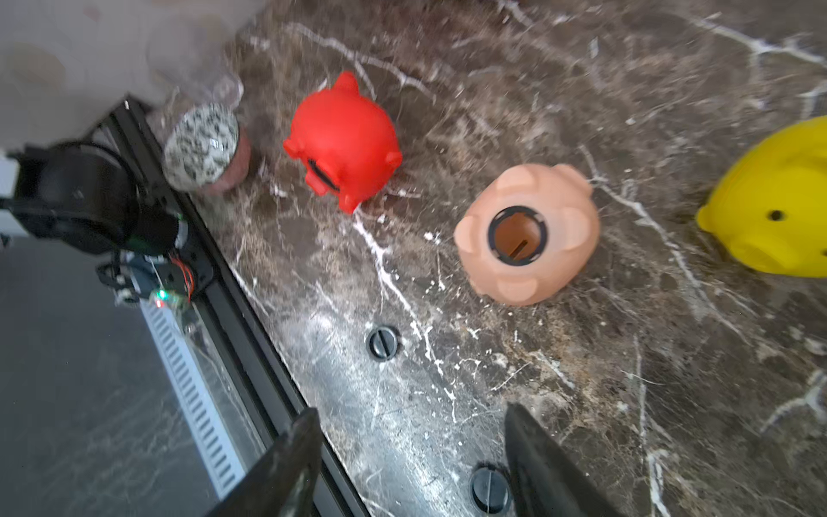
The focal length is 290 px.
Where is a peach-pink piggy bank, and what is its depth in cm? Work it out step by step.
Location: (526, 232)
Edge pixels: (487, 187), (570, 279)
Size in the image = sqrt((570 - 487)^2 + (279 - 187)^2) = 124 px
Physical size: about 9.1 cm
Depth = focal length * physical size / size in the image = 290 * 9.1 / 124 = 21.3 cm
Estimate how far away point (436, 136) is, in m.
0.366
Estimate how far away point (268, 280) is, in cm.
36.7
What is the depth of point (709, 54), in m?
0.320
